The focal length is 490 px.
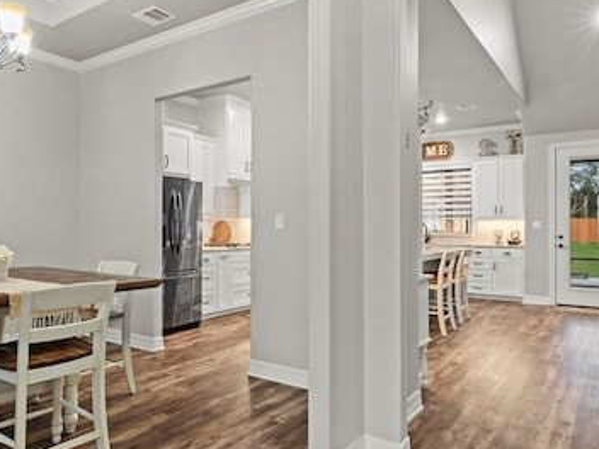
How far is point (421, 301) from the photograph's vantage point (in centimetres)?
325

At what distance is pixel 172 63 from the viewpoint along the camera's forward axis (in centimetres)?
432

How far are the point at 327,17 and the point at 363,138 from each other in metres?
0.58

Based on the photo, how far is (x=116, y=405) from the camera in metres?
3.03

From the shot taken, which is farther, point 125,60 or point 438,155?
point 438,155

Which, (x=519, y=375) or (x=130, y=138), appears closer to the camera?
(x=519, y=375)

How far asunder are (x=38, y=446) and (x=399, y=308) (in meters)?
1.97

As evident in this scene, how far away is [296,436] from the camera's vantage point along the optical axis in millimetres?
2648

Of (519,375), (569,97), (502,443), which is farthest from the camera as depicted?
(569,97)

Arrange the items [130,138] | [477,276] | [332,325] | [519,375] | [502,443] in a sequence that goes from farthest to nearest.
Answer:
[477,276]
[130,138]
[519,375]
[502,443]
[332,325]

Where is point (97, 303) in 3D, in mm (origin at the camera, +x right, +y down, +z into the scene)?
(-924, 363, 2190)

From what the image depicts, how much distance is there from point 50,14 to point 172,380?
320 cm

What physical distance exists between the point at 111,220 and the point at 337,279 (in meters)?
3.26

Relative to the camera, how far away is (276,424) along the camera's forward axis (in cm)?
281

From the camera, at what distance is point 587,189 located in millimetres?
6883

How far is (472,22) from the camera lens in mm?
3969

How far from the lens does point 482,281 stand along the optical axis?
765cm

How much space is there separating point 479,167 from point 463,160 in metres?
0.33

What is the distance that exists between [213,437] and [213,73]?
282cm

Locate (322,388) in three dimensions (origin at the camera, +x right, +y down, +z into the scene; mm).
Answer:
(98, 731, 2170)

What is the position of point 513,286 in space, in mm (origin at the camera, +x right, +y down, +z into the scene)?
(3134, 922, 7361)

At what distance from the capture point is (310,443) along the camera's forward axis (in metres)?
2.18

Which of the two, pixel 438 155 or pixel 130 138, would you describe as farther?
pixel 438 155
